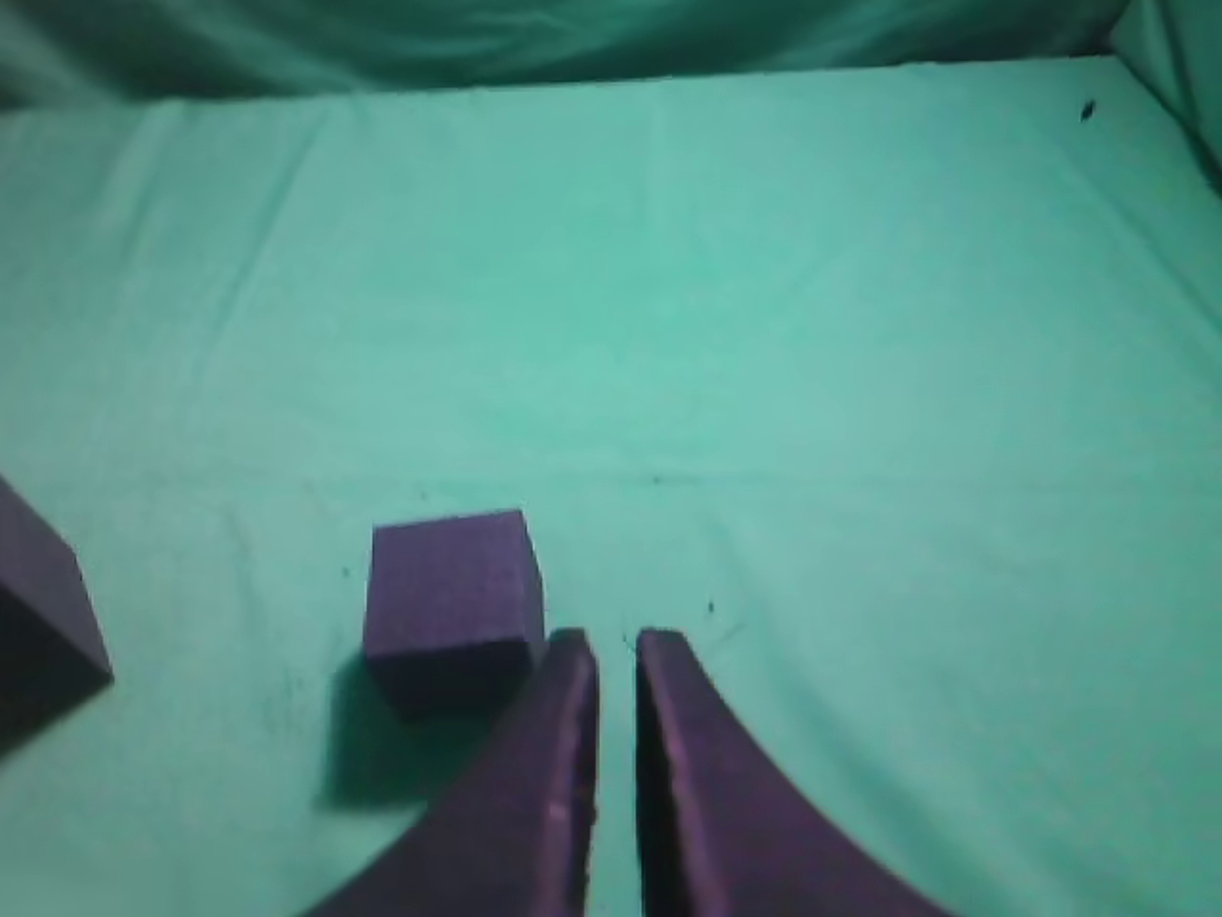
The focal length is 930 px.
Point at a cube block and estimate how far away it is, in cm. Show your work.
Position in the image: (451, 600)
Endpoints: (441, 517), (465, 713)
Size in pixels = sqrt((465 - 441)^2 + (713 - 517)^2) = 197 px
Actual size ≈ 7.1 cm
Distance = focal length * actual size / size in pixels = 930 * 7.1 / 197 = 33.5 cm
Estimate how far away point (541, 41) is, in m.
0.684
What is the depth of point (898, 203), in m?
0.535
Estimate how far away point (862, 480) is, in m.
0.407
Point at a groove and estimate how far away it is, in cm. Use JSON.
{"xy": [39, 612], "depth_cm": 32.5}
